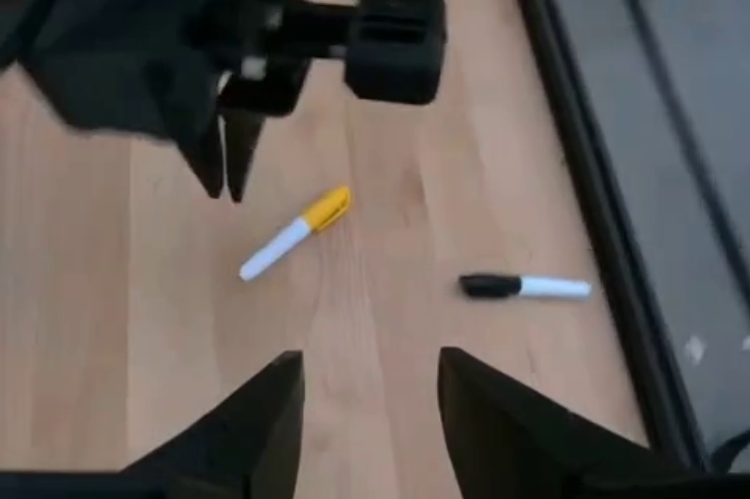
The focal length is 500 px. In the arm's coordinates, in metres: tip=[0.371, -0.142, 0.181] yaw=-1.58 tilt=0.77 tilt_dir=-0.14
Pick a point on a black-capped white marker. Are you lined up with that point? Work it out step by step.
Black-capped white marker: pixel (526, 286)
Going straight down, the gripper lands at: (297, 443)
Gap right in the picture ≈ 0.142 m
Gap up in the picture ≈ 0.096 m
Picture right, in the arm's axes = (cos(yaw), sin(yaw)) = (cos(-1.58), sin(-1.58)) = (-0.009, -1.000)
Picture up, in the arm's axes = (-sin(yaw), cos(yaw)) = (1.000, -0.009)
Move = gap right × picture right + gap up × picture up = 0.142 × (-0.009, -1.000) + 0.096 × (1.000, -0.009) = (0.095, -0.143) m
Target = tip + move = (0.371, -0.142) + (0.095, -0.143) = (0.466, -0.285) m
Length of the move = √(0.095² + (-0.143)²) = 0.172 m
Lined up (within 0.02 m)? 0.172 ≥ 0.02, so no
